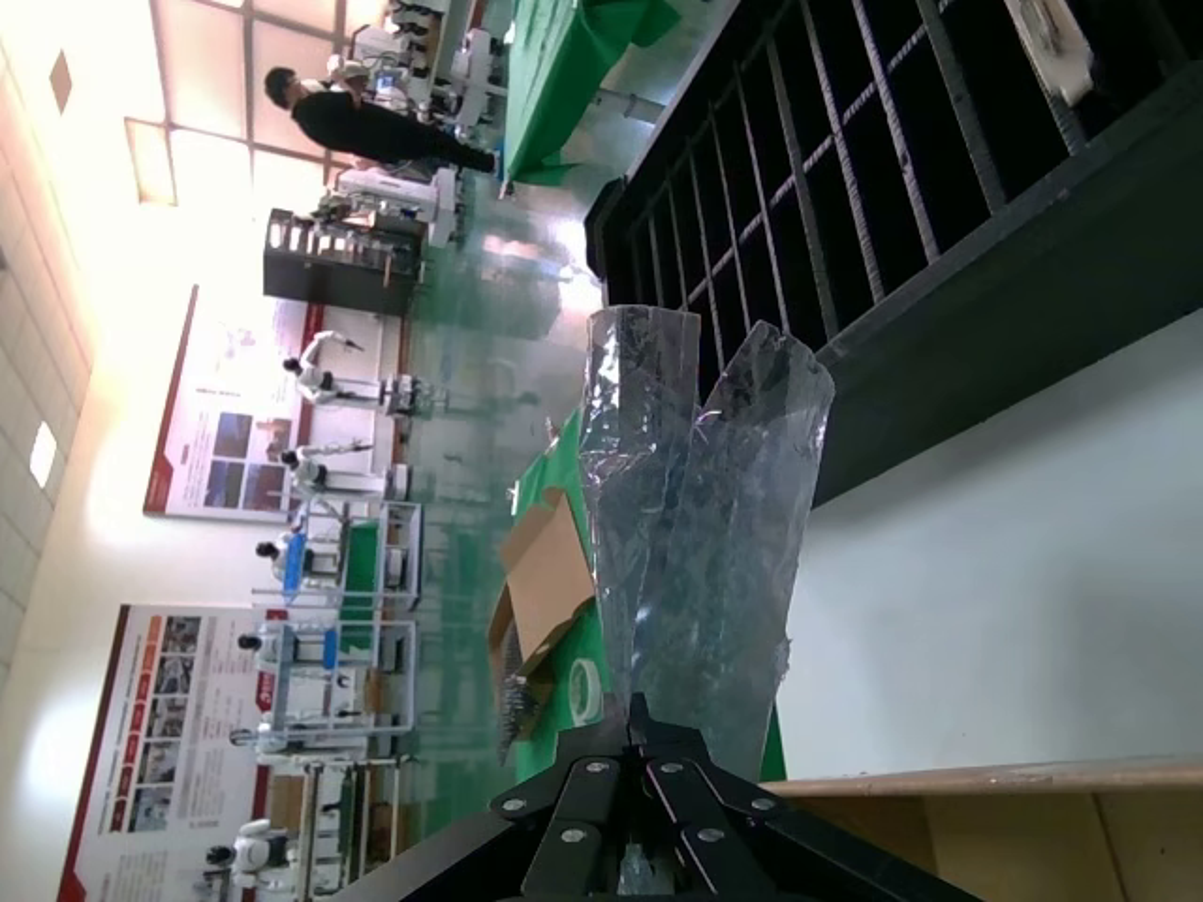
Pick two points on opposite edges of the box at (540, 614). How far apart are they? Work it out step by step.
Actual size ~ 32.3 cm
Edge pixels: (531, 683), (558, 490)
Apparent size = sqrt((558 - 531)**2 + (683 - 490)**2) = 195 px
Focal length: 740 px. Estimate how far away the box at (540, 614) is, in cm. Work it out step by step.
Distance = focal length * actual size / apparent size = 740 * 32.3 / 195 = 122.6 cm
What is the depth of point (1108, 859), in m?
0.37
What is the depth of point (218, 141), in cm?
732.3
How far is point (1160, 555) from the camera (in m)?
0.37
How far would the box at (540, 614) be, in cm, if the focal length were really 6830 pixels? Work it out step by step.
Distance = focal length * actual size / apparent size = 6830 * 32.3 / 195 = 1131.3 cm
